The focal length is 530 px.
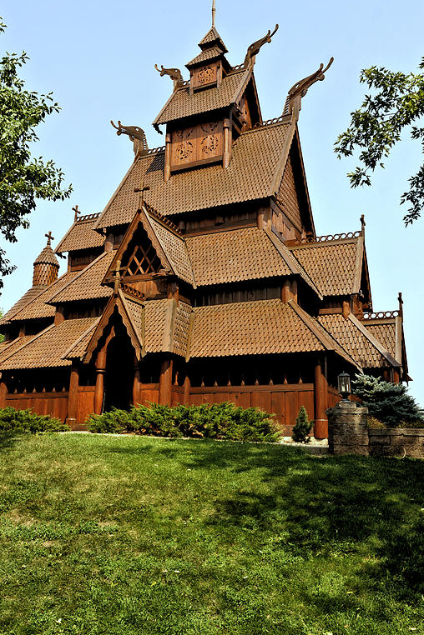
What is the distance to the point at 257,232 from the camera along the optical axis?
82.8ft

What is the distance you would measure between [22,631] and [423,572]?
17.1 ft

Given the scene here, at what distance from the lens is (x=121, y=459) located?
12842 mm

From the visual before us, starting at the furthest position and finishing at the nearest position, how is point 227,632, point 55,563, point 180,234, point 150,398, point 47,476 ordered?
1. point 180,234
2. point 150,398
3. point 47,476
4. point 55,563
5. point 227,632

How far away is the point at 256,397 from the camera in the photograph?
2138 cm

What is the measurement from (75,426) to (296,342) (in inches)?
396

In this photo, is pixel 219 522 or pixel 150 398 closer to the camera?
pixel 219 522

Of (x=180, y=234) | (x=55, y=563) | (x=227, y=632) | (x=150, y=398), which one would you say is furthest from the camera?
(x=180, y=234)

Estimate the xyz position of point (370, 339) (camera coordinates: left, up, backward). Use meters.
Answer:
(-7.20, -1.00, -24.45)

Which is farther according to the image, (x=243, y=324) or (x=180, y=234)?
(x=180, y=234)

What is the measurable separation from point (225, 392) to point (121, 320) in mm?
5310

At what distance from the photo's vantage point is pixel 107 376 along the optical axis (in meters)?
24.7

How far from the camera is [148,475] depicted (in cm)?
1154

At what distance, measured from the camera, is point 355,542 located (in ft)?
27.3

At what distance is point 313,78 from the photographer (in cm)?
2863

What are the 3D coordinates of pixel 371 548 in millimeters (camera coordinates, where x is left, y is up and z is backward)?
(-2380, -3468, -8075)

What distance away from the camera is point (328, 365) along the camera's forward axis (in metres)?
22.4

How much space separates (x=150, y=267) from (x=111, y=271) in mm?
1793

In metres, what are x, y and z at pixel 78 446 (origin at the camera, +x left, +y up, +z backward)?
(3.68, -3.56, -14.61)

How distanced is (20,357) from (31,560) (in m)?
20.4

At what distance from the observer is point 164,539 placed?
851cm

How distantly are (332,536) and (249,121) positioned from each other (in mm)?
28299
